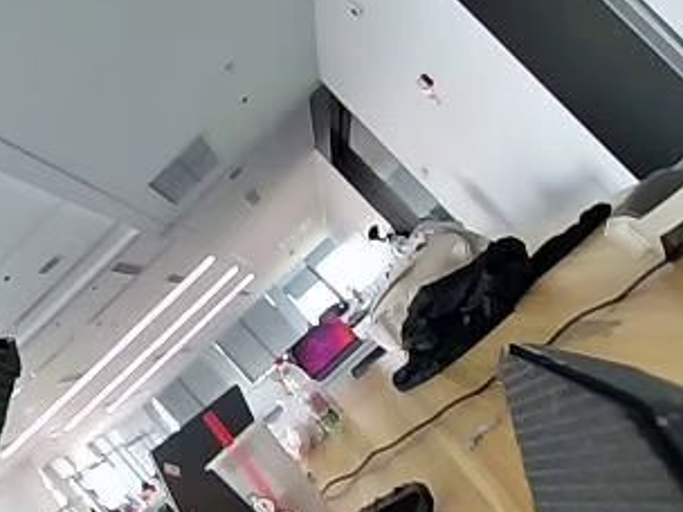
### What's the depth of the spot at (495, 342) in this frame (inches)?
42.6 in

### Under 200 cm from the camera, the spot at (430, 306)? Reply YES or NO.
YES

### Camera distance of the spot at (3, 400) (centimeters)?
8.6 cm

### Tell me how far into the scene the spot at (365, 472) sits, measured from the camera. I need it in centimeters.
98.1 cm

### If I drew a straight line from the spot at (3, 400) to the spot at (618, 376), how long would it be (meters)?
0.076 m

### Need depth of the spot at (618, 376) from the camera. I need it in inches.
3.0 in

